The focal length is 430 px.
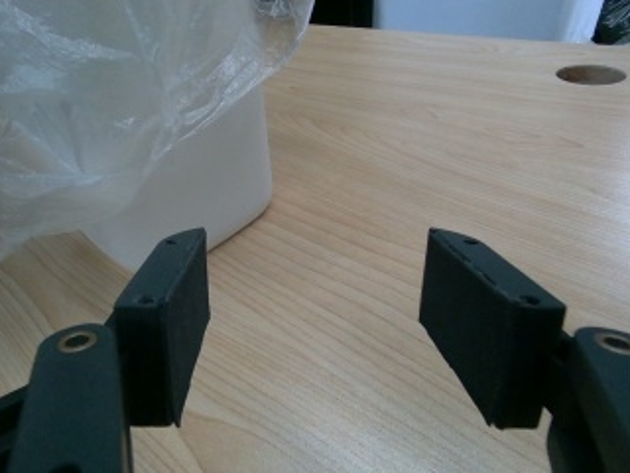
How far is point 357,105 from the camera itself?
37.4 cm

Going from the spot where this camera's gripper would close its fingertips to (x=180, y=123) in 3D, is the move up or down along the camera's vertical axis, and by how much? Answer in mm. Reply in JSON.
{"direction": "up", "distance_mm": 56}

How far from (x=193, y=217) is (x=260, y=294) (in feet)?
0.17

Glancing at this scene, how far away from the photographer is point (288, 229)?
0.805ft

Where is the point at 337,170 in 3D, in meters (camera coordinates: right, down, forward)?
(0.015, -0.045, 0.292)

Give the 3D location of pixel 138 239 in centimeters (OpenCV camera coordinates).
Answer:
(-8.5, 0.1, 19.8)

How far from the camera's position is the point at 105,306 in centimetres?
20.6

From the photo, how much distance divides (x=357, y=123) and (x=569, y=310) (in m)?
0.21

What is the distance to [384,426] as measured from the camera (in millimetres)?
152

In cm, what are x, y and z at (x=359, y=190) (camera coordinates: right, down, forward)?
(2.7, -2.9, 27.1)

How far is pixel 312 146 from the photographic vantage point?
0.32 metres

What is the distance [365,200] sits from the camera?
26.2 cm

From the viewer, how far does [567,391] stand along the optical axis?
2.75 inches

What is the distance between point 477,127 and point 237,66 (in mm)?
206

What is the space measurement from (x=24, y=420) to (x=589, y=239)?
0.796 ft

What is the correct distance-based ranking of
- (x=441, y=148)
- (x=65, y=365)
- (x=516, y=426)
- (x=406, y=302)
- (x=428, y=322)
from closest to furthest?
(x=65, y=365), (x=516, y=426), (x=428, y=322), (x=406, y=302), (x=441, y=148)

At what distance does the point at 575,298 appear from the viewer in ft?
0.63

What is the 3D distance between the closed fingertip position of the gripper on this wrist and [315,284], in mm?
98

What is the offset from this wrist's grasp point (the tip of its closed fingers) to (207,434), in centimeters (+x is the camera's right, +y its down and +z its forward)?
(-3.8, 6.4, 4.0)

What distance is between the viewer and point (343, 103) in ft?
1.25

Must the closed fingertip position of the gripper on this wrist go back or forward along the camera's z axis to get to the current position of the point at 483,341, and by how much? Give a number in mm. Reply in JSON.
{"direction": "back", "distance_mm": 32}

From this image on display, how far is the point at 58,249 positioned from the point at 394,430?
216 millimetres

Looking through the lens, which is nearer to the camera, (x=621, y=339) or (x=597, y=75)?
(x=621, y=339)

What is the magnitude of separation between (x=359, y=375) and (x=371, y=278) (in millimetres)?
54

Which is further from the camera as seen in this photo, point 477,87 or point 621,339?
point 477,87

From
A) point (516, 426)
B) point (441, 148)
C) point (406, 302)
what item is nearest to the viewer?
point (516, 426)

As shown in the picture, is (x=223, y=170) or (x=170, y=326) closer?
(x=170, y=326)
